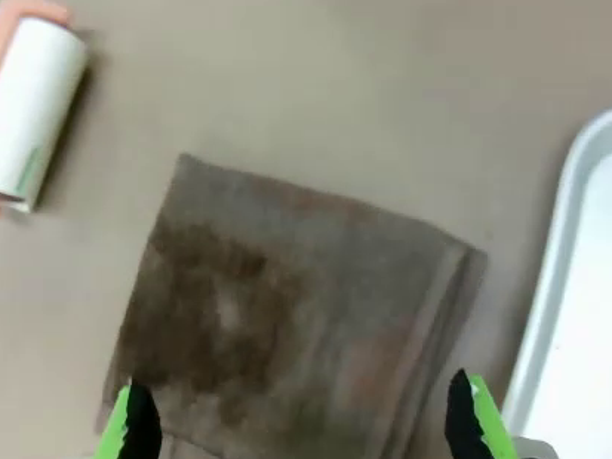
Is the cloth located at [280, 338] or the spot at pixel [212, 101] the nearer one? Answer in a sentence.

It's the cloth located at [280, 338].

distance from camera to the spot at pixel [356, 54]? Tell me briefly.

About 28.6 centimetres from the camera.

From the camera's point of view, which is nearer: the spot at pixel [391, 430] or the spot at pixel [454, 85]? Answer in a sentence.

The spot at pixel [391, 430] is nearer the lens.

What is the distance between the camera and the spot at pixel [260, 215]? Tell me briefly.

26.4 centimetres, roughly.

